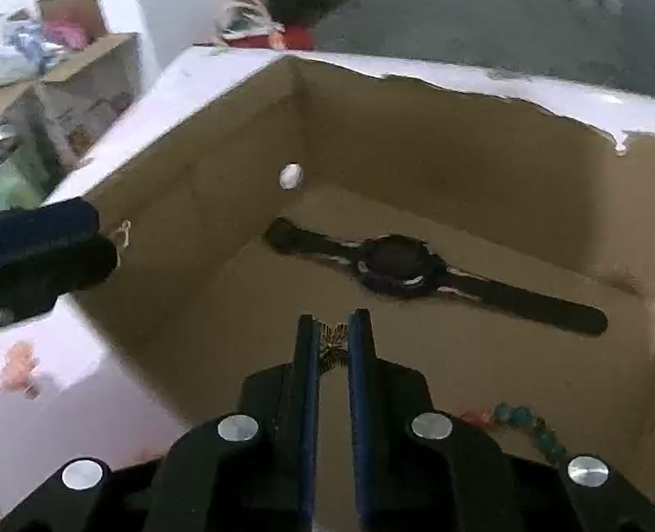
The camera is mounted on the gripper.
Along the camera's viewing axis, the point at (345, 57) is 562 mm out.
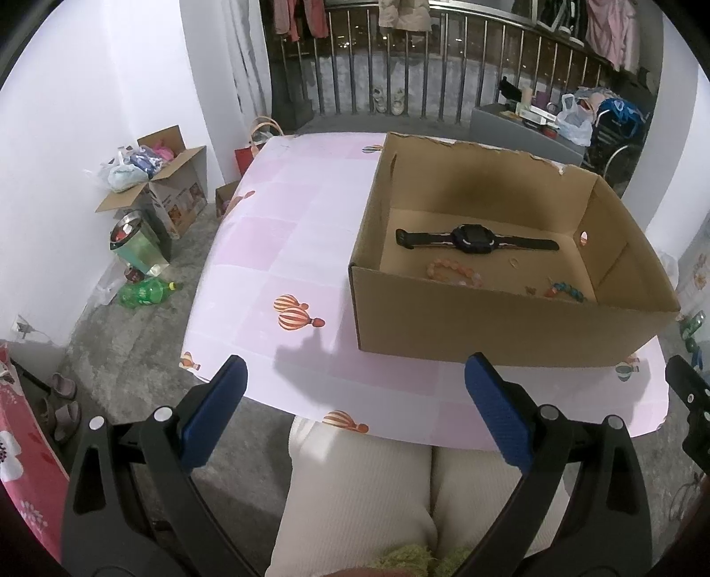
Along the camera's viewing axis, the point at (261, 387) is 221 mm out.
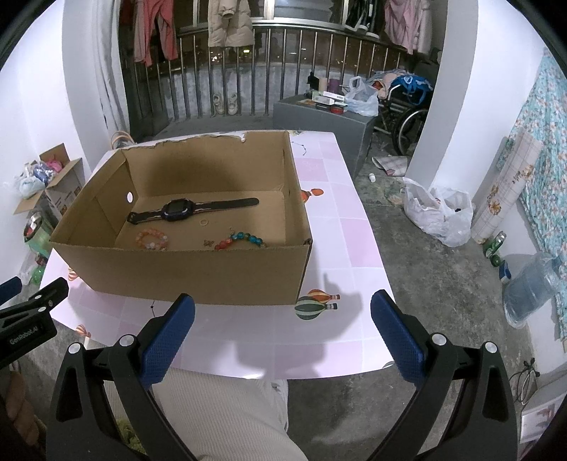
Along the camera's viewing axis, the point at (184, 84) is 1722 mm out.
